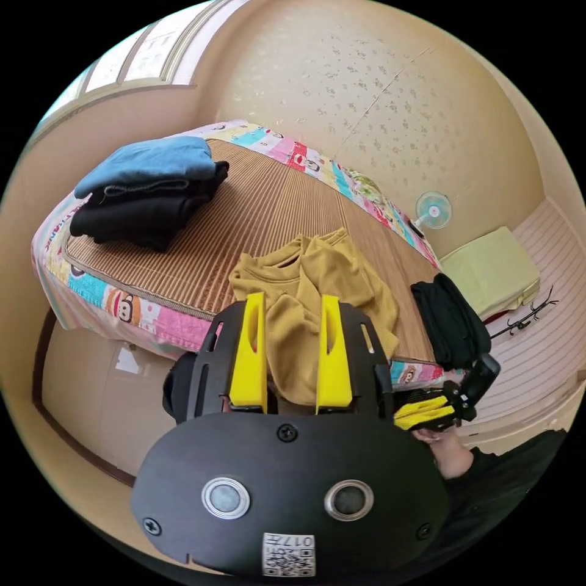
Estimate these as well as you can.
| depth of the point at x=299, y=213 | 59.7 centimetres. |
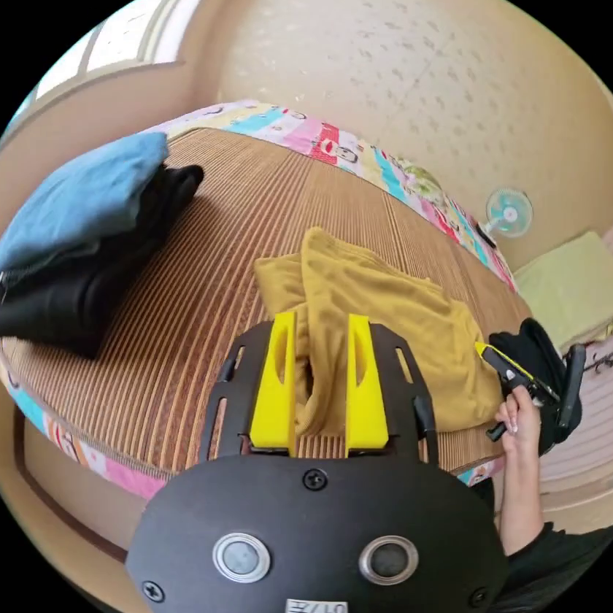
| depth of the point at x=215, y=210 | 38.9 centimetres. |
